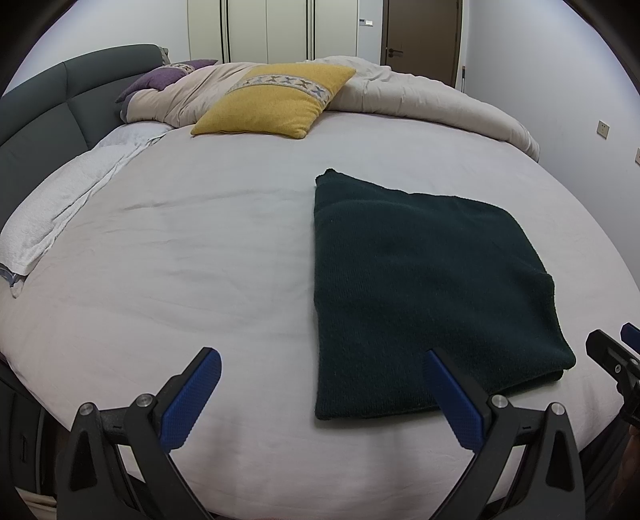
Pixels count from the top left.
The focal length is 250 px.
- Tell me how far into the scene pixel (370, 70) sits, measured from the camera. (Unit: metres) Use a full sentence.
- Pixel (370, 70) has a depth from the camera of 0.705 m.
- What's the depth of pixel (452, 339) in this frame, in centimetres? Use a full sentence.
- The camera is separated from pixel (452, 339) by 15.0 cm.
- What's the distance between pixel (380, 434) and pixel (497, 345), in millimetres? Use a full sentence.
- A string stretched from pixel (380, 434) to pixel (497, 345) would measure 105 mm.
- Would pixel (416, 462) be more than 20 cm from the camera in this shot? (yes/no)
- No
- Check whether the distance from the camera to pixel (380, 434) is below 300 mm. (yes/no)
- Yes
